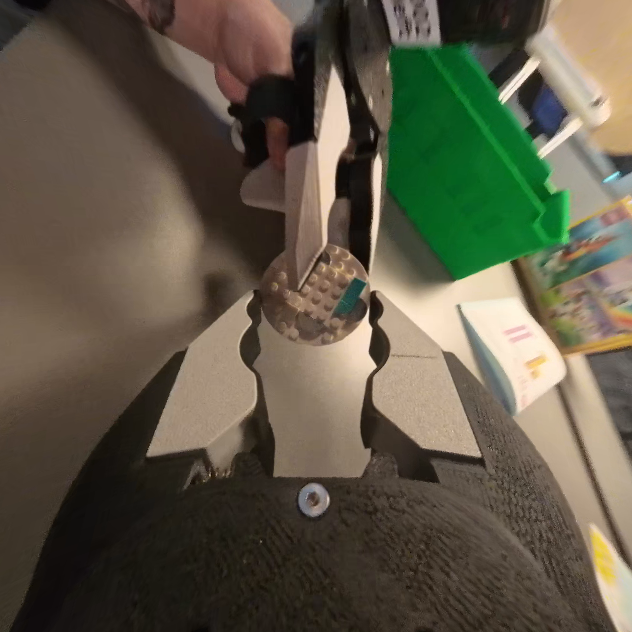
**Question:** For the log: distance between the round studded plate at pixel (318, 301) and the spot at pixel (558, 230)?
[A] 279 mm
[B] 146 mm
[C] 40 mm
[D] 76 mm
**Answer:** A

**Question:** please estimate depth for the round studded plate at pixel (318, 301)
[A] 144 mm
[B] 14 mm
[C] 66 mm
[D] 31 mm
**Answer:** A

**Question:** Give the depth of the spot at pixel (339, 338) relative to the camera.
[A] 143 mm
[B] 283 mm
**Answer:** A

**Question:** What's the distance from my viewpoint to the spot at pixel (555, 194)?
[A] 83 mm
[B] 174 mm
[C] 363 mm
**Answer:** C

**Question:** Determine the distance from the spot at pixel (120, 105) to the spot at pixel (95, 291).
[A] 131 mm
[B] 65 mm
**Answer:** A

